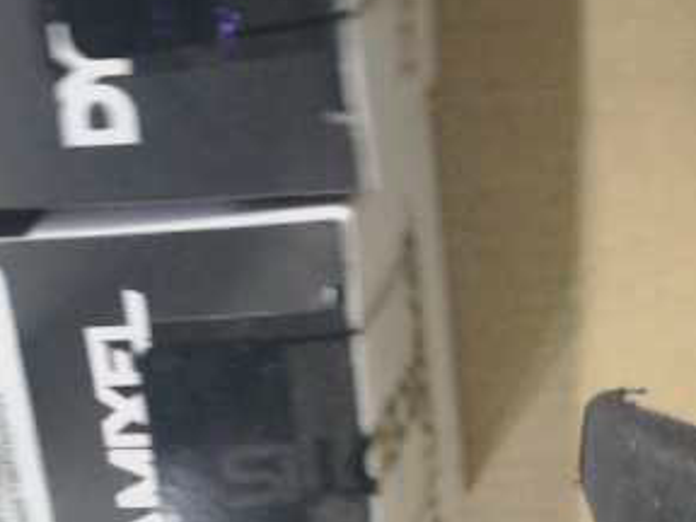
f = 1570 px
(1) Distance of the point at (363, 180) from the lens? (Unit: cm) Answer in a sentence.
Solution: Looking through the camera, the point at (363, 180) is about 16 cm away.
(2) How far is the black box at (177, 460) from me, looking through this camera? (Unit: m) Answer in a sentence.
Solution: The depth of the black box at (177, 460) is 0.16 m.
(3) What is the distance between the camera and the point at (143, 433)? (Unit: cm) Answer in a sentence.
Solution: The point at (143, 433) is at a depth of 16 cm.
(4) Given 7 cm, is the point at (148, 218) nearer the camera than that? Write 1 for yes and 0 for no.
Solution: 0
